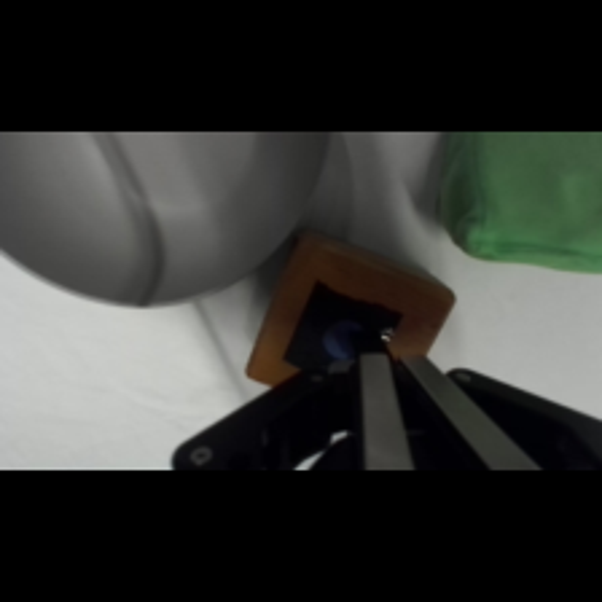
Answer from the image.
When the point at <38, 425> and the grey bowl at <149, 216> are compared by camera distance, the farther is the point at <38, 425>.
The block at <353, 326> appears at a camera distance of 6.9 in.
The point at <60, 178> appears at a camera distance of 7.0 in.
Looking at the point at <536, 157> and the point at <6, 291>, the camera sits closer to the point at <536, 157>.
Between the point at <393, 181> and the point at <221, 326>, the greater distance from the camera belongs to the point at <221, 326>.
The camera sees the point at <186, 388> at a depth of 9.2 in.
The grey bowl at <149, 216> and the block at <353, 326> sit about 5.4 in from each other.
